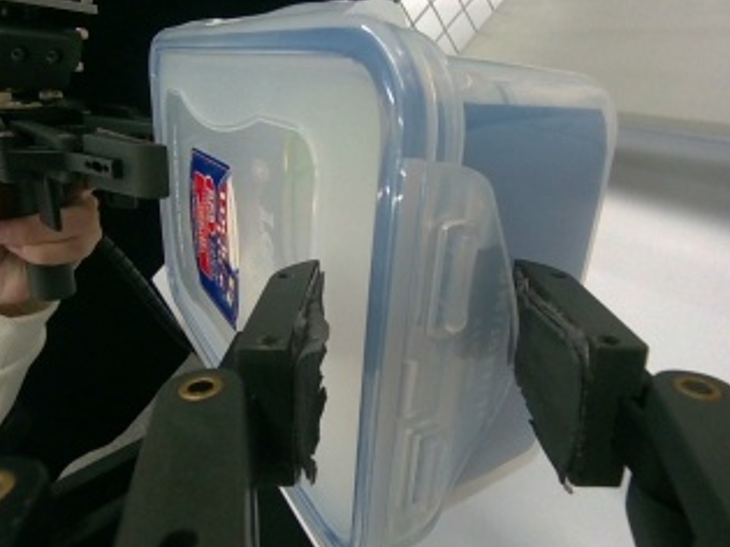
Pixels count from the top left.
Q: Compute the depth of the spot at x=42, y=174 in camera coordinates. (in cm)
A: 22.4 centimeters.
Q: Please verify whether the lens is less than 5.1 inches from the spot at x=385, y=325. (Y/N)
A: Y.
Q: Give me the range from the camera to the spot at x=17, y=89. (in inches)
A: 10.1 inches.
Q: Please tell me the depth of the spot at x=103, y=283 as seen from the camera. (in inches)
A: 49.3 inches.
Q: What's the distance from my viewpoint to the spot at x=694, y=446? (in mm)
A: 56 millimeters.
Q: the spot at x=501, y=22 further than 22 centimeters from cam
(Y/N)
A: Y.
